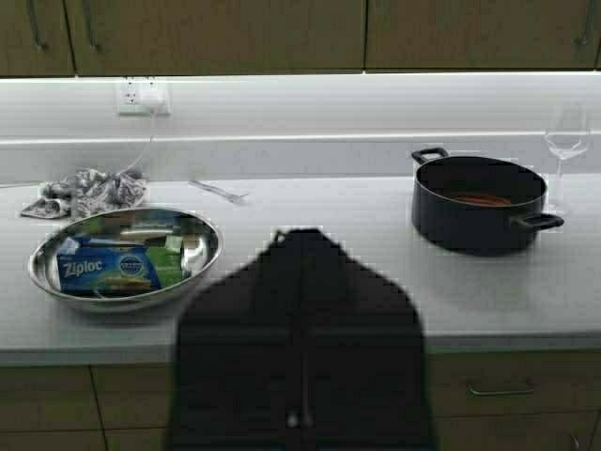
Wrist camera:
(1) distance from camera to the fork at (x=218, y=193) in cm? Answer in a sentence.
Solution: The fork at (x=218, y=193) is at a depth of 117.8 cm.
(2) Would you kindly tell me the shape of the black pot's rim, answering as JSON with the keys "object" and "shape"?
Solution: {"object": "black pot's rim", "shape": "round"}
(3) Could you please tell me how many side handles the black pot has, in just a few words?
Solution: Two handles
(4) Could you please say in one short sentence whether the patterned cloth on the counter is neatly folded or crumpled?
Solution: The patterned cloth is crumpled.
